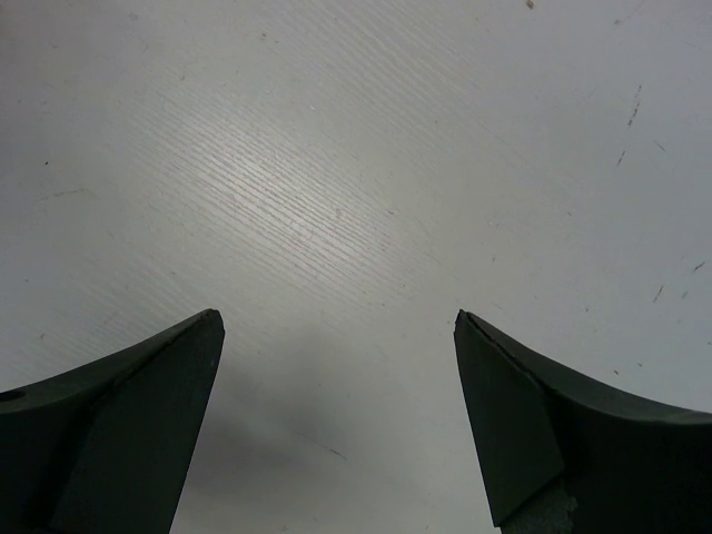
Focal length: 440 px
<question>Depth to the spot at pixel (x=456, y=187), please. Answer in a sentence.</question>
<answer>Its depth is about 28.3 cm.</answer>
<question>How far is the spot at pixel (x=264, y=446) to the spot at pixel (x=573, y=398)? Tell me briefly.</question>
<answer>~21.2 cm</answer>
<question>Give the depth of the spot at pixel (x=264, y=446) relative to the camera. Tell me briefly.</question>
<answer>25.1 cm from the camera.</answer>
<question>Which one is farther, camera-wise: the spot at pixel (x=573, y=398) or the spot at pixel (x=193, y=91)? Answer in a sentence.</question>
<answer>The spot at pixel (x=193, y=91) is further.</answer>
